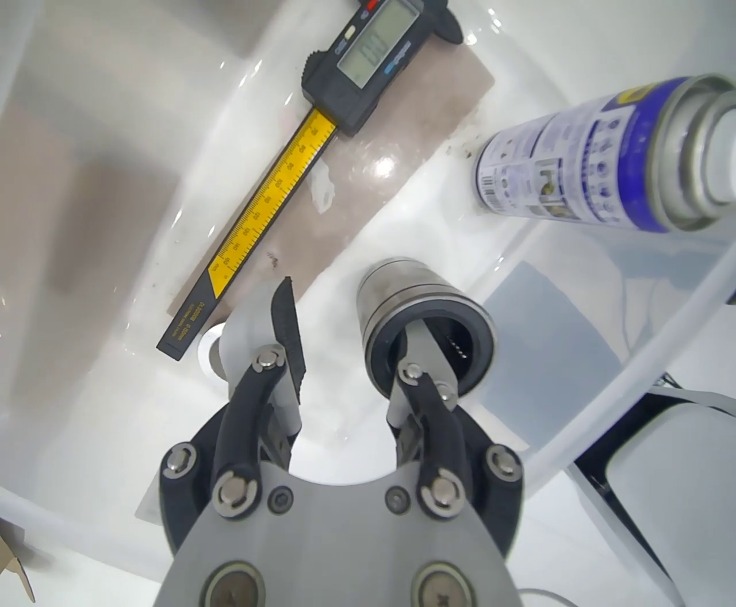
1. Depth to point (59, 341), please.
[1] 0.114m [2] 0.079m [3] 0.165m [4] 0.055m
3
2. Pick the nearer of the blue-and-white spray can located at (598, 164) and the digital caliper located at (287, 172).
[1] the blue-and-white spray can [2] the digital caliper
1
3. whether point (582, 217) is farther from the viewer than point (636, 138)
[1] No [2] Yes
2
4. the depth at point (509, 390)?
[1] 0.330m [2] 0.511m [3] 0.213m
3
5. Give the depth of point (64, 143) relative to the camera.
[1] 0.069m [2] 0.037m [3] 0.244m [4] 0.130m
4
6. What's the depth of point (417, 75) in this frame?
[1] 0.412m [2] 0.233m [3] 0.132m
3
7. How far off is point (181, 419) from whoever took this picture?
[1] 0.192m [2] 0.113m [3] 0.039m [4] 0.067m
1
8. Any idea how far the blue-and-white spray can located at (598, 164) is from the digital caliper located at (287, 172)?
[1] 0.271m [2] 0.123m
2
